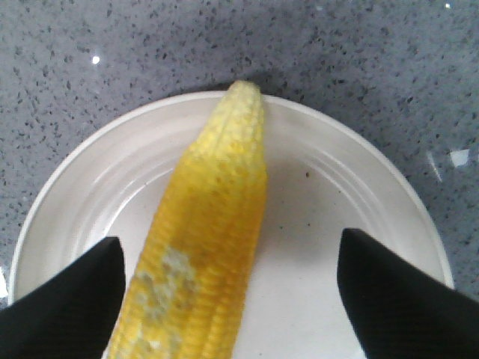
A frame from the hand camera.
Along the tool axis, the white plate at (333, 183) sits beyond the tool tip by 5 cm.
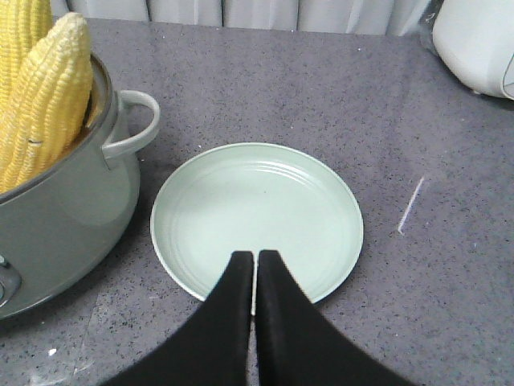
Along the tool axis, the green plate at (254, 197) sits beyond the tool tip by 28 cm.
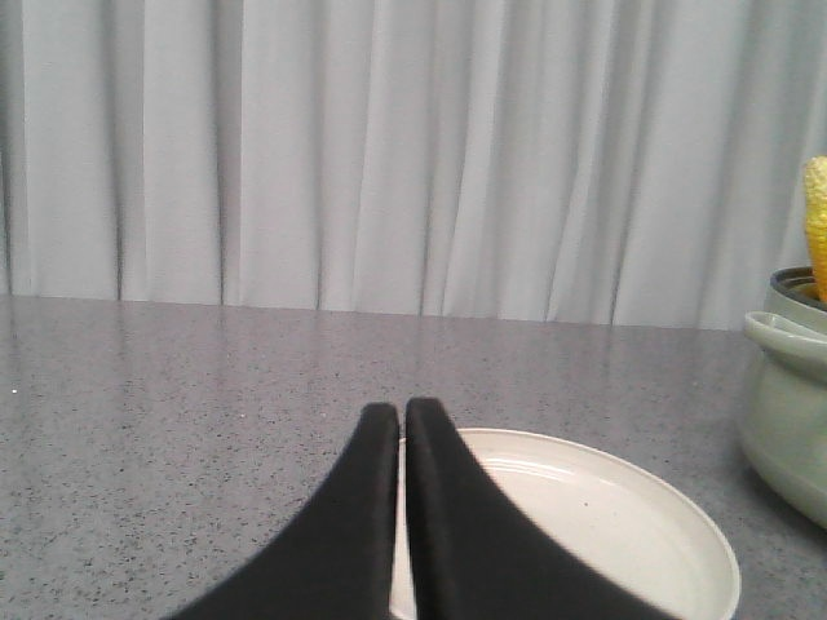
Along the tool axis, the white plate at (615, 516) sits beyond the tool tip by 19 cm.
